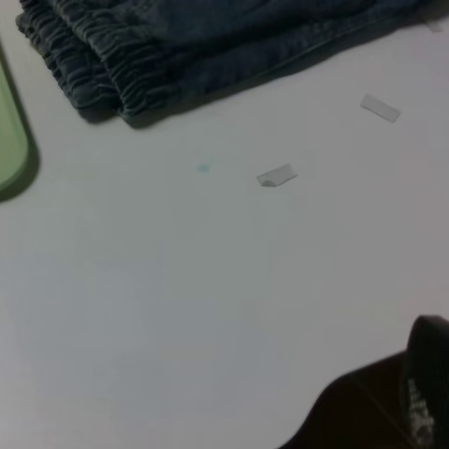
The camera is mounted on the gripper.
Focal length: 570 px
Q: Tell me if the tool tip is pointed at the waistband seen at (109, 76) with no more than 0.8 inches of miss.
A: no
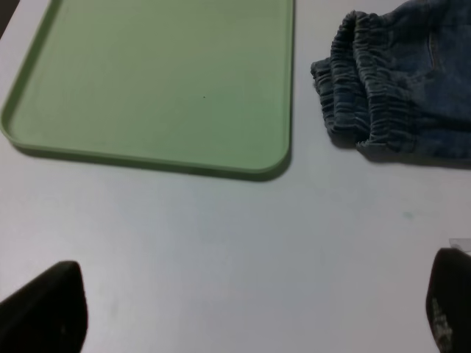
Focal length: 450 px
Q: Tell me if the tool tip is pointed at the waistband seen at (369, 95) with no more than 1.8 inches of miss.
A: no
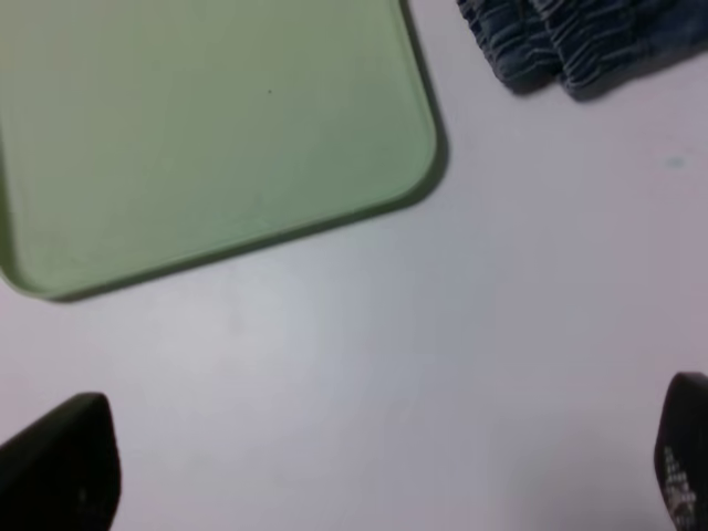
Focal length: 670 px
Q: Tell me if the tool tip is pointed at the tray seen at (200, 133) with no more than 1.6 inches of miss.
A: no
